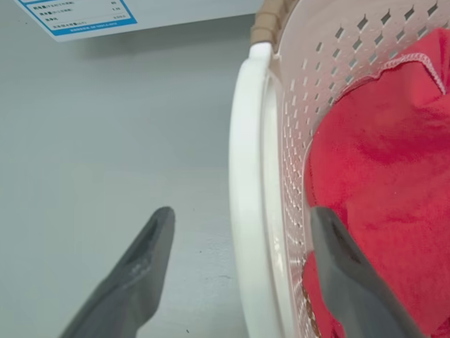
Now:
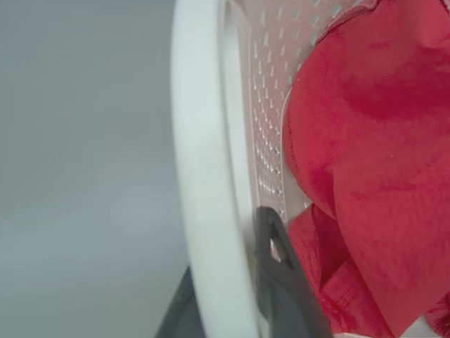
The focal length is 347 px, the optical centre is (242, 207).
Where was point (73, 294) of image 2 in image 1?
out of view
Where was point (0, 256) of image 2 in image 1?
out of view
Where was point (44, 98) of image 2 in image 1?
hidden
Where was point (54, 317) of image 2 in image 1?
out of view
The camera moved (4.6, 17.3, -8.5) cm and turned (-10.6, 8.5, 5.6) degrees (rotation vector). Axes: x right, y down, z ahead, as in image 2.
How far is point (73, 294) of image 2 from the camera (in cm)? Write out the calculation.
Match in image 1: out of view, so can't triangulate
Depth by eye ≈ 34.7 cm
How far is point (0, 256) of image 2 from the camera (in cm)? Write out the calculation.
Match in image 1: out of view, so can't triangulate
Depth by eye ≈ 35.1 cm
